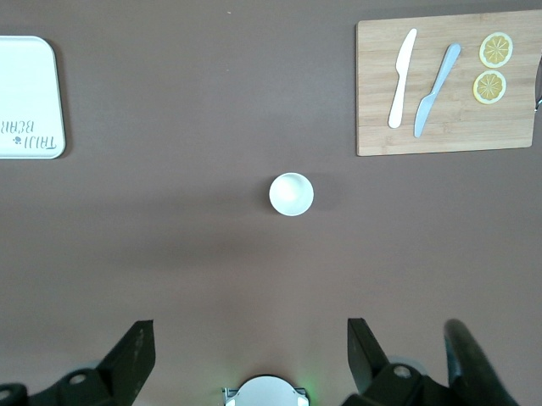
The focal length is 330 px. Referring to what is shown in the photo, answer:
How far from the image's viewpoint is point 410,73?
59.6 cm

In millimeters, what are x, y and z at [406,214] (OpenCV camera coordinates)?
(273, 22, 658)

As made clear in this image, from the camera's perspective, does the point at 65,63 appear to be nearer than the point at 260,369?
Yes

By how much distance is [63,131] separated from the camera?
2.078ft

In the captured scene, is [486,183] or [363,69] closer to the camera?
[363,69]

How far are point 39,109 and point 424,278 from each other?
84.0 centimetres

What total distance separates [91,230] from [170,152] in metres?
0.24

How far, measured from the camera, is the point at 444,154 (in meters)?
0.63

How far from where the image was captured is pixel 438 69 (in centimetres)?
59.3

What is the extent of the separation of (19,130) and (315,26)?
23.49 inches

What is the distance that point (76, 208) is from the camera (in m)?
0.67

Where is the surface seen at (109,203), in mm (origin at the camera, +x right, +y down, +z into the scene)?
(-327, 2, 664)

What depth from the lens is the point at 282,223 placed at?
2.185 feet

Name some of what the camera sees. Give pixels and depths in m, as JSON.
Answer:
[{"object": "wooden cutting board", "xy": [444, 127], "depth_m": 0.613}, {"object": "cream bear-printed tray", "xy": [25, 94], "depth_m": 0.621}]

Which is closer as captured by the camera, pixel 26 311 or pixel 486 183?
pixel 486 183

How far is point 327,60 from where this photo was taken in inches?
23.79

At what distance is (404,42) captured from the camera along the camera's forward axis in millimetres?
586

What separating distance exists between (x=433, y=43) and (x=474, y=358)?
0.63 meters
